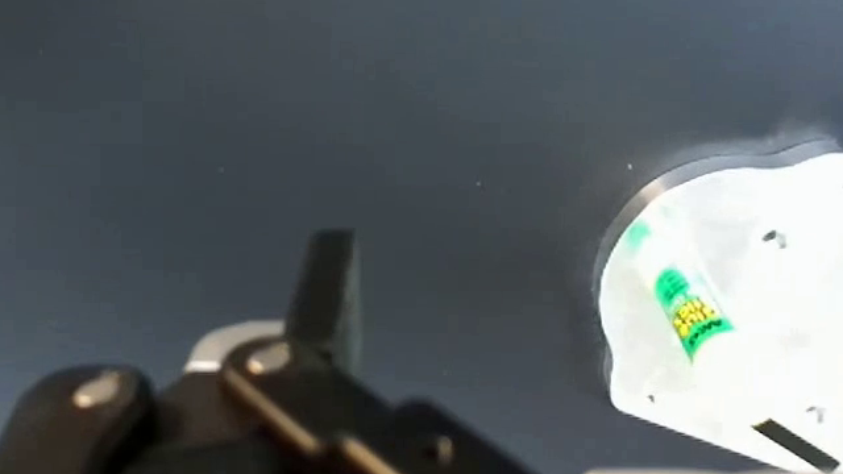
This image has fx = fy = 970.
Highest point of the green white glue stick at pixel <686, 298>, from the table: 99 millimeters
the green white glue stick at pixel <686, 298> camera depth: 466 millimeters
